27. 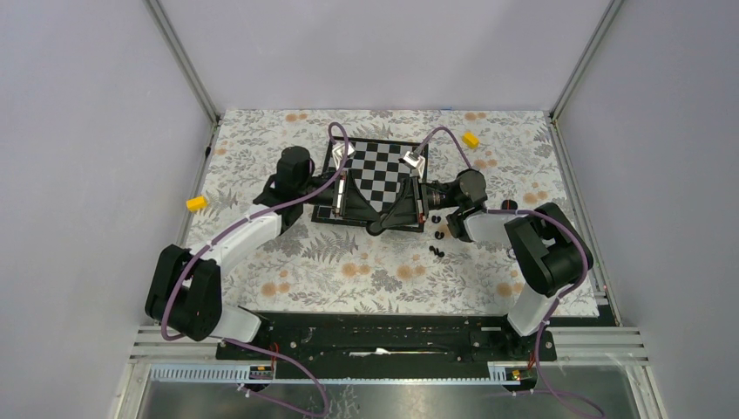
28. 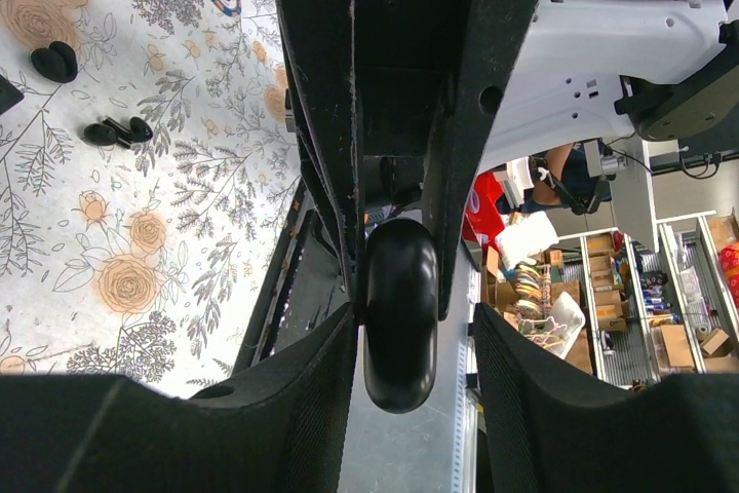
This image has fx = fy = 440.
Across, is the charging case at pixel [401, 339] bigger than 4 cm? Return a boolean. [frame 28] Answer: false
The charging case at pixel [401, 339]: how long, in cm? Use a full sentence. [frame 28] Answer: The true length of the charging case at pixel [401, 339], not its pixel size, is 6.4 cm.
